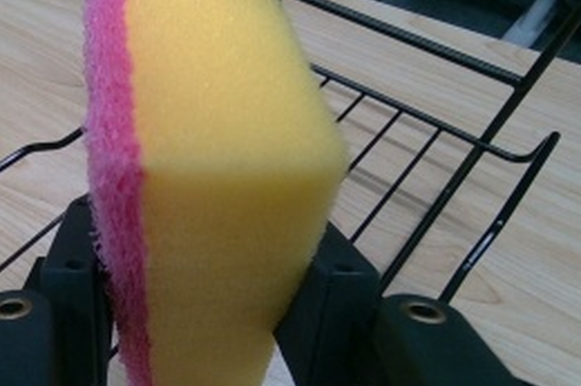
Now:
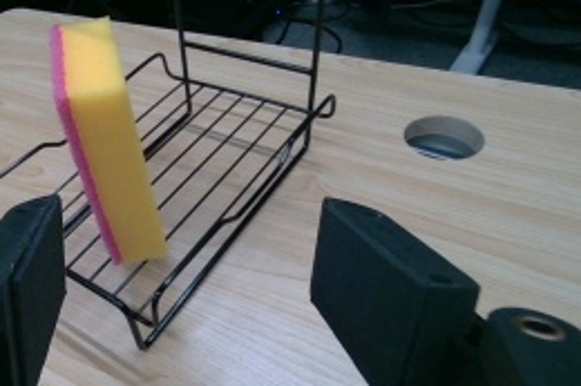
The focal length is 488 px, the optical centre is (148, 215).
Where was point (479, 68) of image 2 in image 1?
[529, 47]
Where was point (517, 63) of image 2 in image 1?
[569, 47]
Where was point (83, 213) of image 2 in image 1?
hidden
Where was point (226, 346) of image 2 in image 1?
out of view
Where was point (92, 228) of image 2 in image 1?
hidden
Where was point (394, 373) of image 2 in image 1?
on the gripper
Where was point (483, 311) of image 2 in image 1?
out of view
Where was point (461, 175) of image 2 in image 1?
out of view
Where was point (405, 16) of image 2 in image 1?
out of view
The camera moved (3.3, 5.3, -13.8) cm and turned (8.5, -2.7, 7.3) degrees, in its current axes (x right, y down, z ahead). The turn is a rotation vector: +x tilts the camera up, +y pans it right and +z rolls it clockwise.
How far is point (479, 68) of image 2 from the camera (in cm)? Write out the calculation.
Match in image 1: (529, 47)
Lens distortion: small
With the camera's turn undone = (529, 47) rotated by (-8.5, 2.7, -7.3) degrees = (528, 73)
Disparity in x = 528 - 479 = 49 px
Pixels from centre = 528 - 148 = 380 px
Depth = (focal length * move right - pixels from centre * move ahead) / disparity = (488 * 3.3 - 380 * (-13.8)) / 49 = (1610.4 - (-5244)) / 49 = 6854.4 / 49 = 139.9 cm
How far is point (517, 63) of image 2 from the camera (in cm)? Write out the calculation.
Match in image 1: (569, 47)
Lens distortion: small
With the camera's turn undone = (569, 47) rotated by (-8.5, 2.7, -7.3) degrees = (569, 67)
Disparity in x = 569 - 517 = 52 px
Pixels from centre = 569 - 148 = 421 px
Depth = (focal length * move right - pixels from centre * move ahead) / disparity = (488 * 3.3 - 421 * (-13.8)) / 52 = (1610.4 - (-5809.8)) / 52 = 7420.2 / 52 = 142.7 cm
